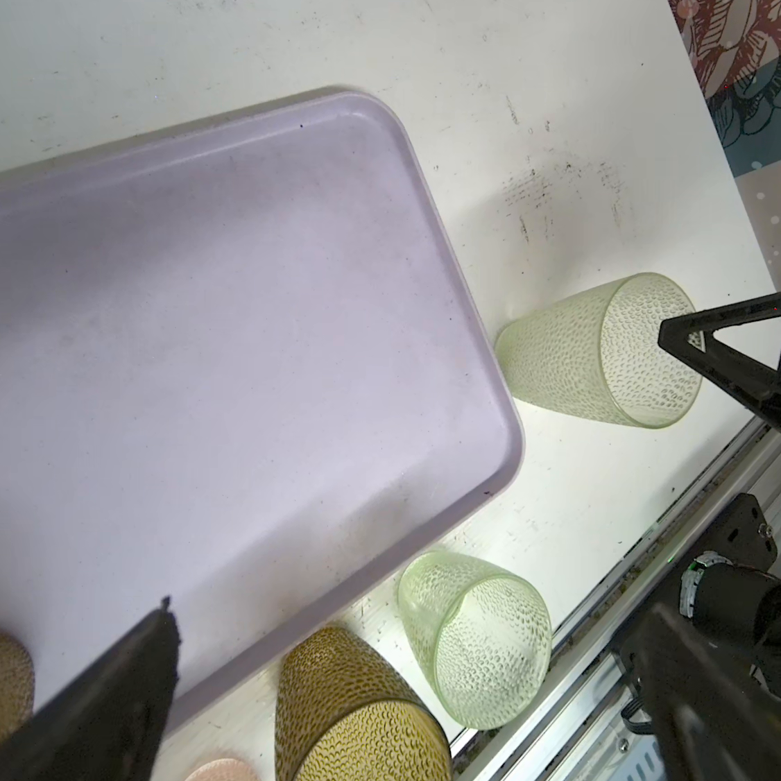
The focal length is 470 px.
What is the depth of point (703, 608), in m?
0.38
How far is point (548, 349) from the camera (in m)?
0.28
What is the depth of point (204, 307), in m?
0.27
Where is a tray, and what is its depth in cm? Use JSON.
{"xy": [177, 329], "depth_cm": 26.2}
